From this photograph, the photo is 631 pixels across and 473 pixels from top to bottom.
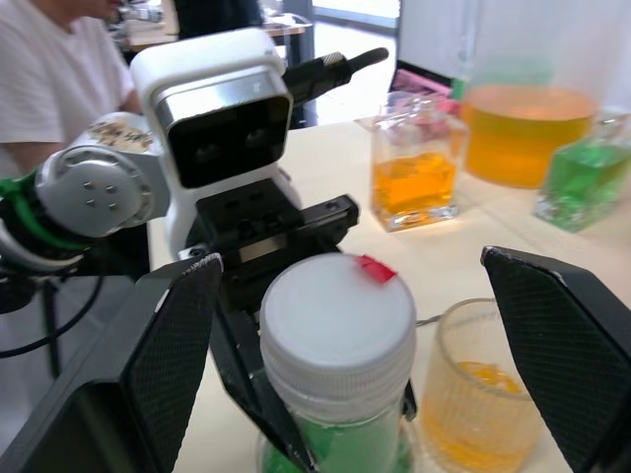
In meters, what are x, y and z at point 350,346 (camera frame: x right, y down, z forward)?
(0.008, 0.025, 0.085)

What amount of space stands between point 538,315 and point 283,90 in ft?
0.296

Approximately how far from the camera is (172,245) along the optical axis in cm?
15.7

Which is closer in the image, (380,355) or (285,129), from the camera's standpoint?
(380,355)

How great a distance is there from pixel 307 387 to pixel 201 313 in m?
0.029

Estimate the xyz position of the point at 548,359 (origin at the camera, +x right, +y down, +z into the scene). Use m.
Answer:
(0.046, 0.025, 0.076)

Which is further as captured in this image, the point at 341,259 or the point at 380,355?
the point at 341,259

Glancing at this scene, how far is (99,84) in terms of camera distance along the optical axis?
89.9 cm

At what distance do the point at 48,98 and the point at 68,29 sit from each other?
0.167 metres

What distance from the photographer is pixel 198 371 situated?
0.267 ft

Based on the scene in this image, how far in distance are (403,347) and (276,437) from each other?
0.048m

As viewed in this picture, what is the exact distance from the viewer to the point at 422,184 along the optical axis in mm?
424

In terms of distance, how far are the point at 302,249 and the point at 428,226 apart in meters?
0.336

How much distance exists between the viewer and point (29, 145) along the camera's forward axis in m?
0.787

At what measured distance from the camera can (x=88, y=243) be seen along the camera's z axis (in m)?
0.248

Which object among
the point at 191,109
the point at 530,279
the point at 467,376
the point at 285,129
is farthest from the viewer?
the point at 467,376

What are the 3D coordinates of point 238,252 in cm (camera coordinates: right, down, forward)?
(-2.7, 0.7, 13.5)

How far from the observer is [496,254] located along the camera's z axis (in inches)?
3.75

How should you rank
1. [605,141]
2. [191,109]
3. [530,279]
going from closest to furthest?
[530,279] → [191,109] → [605,141]

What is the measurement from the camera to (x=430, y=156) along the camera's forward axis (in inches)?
16.09

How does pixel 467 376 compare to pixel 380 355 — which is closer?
pixel 380 355

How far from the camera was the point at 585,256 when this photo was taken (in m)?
0.404
